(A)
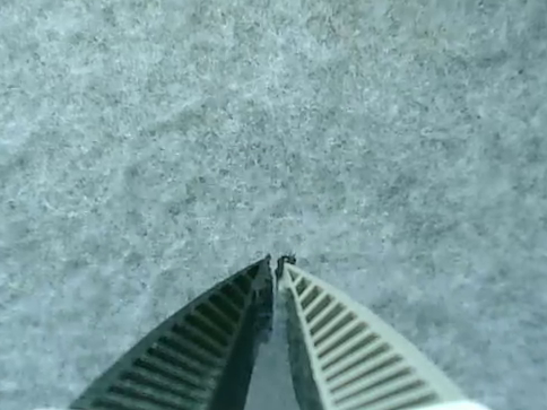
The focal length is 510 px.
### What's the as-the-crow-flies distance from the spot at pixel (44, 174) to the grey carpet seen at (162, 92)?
The distance separating the spot at pixel (44, 174) and the grey carpet seen at (162, 92) is roughly 1.6 inches.

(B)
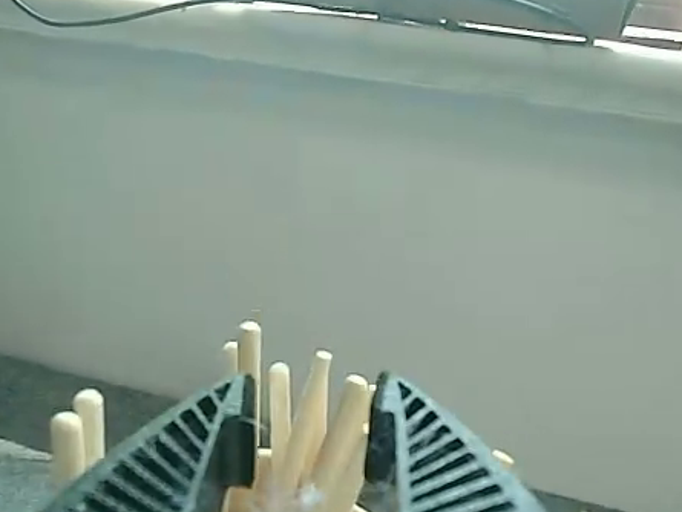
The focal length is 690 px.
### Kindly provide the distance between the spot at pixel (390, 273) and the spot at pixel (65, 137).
The direct distance between the spot at pixel (390, 273) and the spot at pixel (65, 137) works out to 9.0 inches.

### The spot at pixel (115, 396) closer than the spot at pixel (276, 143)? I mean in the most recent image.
nope

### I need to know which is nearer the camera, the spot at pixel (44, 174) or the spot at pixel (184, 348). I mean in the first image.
Measured from the camera, the closer of the spot at pixel (44, 174) and the spot at pixel (184, 348) is the spot at pixel (184, 348).

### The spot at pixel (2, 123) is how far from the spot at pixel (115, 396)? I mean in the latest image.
The estimated distance from the spot at pixel (2, 123) to the spot at pixel (115, 396) is 7.9 inches.

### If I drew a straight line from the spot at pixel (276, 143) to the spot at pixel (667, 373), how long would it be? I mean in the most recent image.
A string stretched from the spot at pixel (276, 143) to the spot at pixel (667, 373) would measure 10.0 inches.

